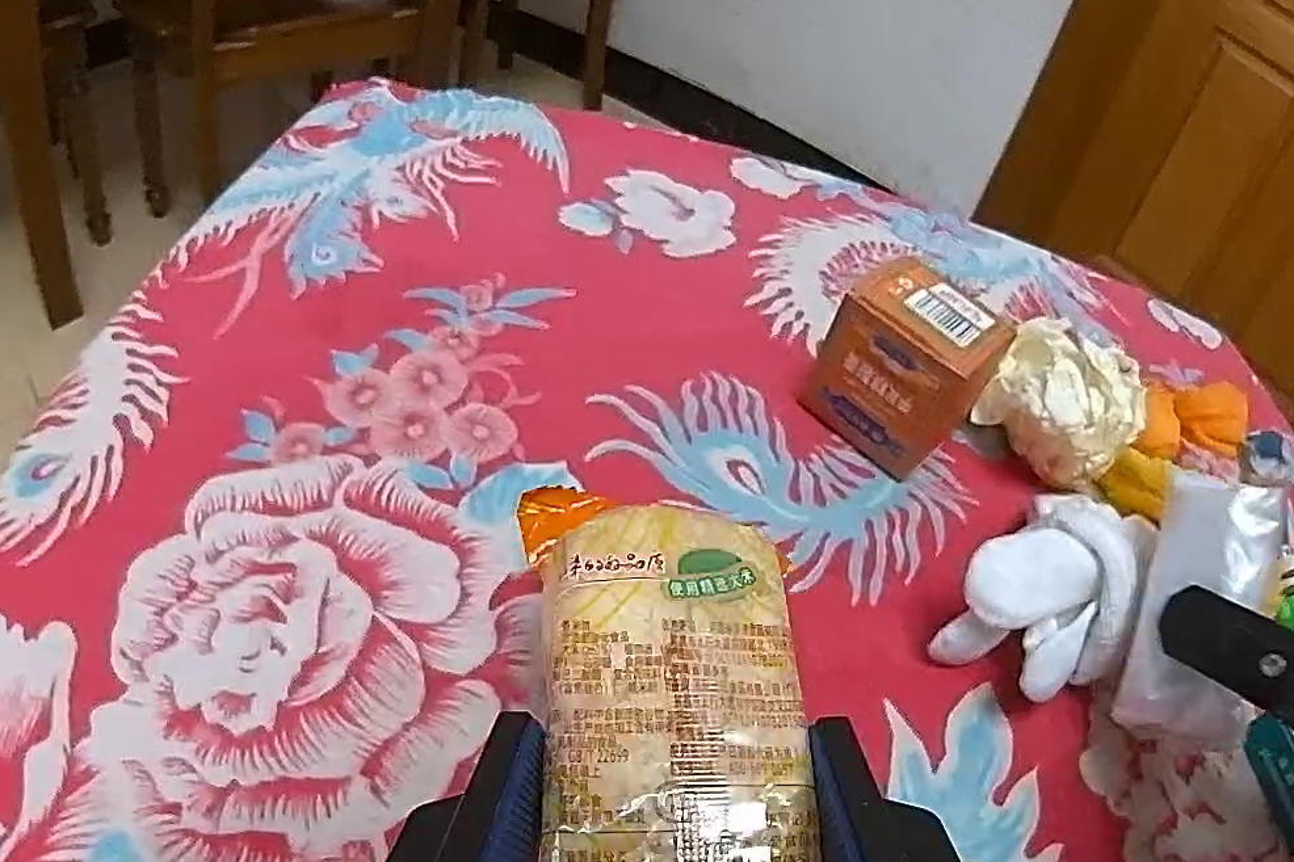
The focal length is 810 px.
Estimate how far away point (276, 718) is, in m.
0.154
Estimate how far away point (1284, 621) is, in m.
0.249
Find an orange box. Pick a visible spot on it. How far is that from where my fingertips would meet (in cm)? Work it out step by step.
Where the fingertips would meet: at (680, 738), depth ~ 13.1 cm
Orange box: at (914, 348), depth ~ 22.1 cm
Ahead = object depth - fingertip depth = 22.1 - 13.1 = 9.0 cm
Right of the fingertips ~ 6.6 cm
Down from the fingertips ~ -8.6 cm
Distance = sqrt(ahead**2 + right**2 + down**2) = sqrt(9.0**2 + 6.6**2 + (-8.6)**2) = 14.1 cm
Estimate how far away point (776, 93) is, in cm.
156.1
